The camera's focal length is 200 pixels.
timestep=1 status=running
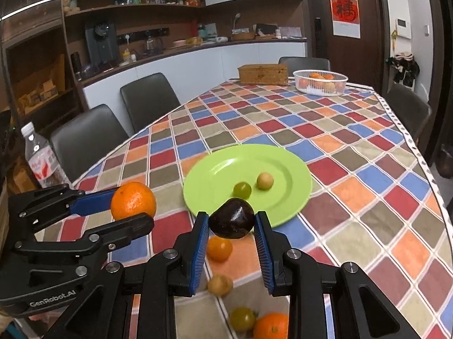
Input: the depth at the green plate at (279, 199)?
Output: 30.0 cm
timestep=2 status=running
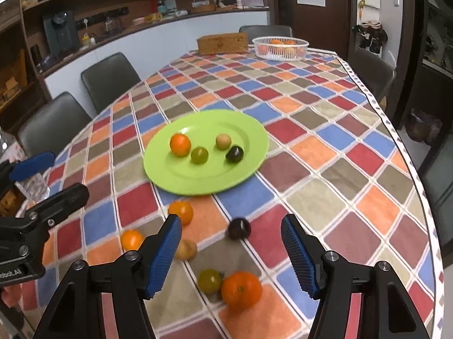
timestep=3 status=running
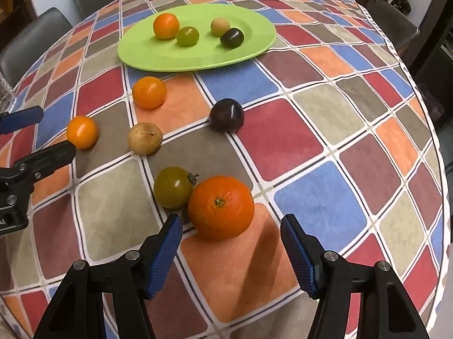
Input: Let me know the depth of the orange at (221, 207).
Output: 10.6 cm
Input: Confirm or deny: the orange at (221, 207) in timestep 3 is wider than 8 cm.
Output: No
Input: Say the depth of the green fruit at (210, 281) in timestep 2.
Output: 17.3 cm
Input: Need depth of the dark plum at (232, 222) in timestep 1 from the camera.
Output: 11.2 cm
